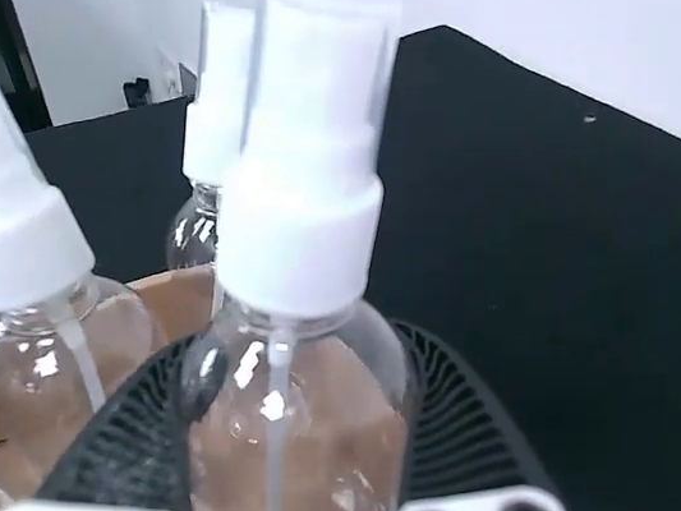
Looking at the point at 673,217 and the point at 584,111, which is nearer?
the point at 673,217

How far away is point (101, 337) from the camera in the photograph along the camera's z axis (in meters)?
0.128

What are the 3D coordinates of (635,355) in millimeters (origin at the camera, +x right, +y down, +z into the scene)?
(120, 41, 238)

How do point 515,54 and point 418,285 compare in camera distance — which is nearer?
point 418,285

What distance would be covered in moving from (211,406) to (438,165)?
279mm

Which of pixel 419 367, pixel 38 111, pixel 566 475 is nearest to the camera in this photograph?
pixel 419 367

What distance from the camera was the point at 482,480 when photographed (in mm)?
85

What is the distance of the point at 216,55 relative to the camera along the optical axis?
133mm

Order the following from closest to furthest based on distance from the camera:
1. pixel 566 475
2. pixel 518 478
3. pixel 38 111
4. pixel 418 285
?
pixel 518 478 → pixel 566 475 → pixel 418 285 → pixel 38 111

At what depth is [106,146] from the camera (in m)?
0.354

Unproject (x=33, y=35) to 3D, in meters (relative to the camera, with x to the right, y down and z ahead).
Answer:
(-0.925, -0.666, 1.731)

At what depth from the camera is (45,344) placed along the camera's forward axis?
12.2 cm

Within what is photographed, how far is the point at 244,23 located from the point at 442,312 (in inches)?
6.58

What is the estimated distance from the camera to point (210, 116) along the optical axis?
0.449ft

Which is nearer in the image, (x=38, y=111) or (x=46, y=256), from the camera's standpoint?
(x=46, y=256)

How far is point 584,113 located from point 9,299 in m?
0.383

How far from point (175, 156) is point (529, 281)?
0.213 meters

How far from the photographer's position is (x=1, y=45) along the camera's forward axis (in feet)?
5.616

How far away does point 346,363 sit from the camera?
3.95 inches

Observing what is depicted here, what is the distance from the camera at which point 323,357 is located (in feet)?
0.324

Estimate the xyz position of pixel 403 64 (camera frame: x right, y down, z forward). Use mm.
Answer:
(49, -149, 451)

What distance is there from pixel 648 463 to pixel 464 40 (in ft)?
1.218

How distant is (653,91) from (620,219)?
141mm
